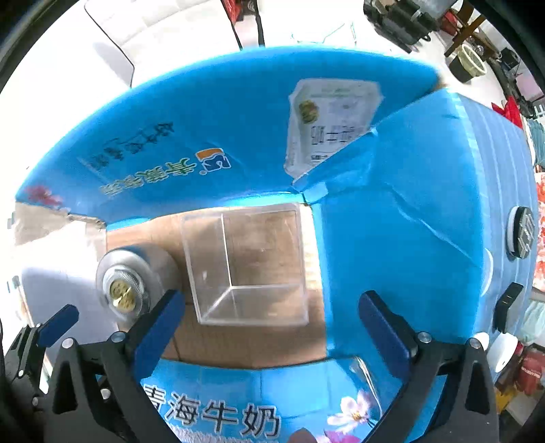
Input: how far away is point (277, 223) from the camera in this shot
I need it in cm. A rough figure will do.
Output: 15
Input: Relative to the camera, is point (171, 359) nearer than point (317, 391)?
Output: No.
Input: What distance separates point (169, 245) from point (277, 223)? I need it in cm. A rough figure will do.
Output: 9
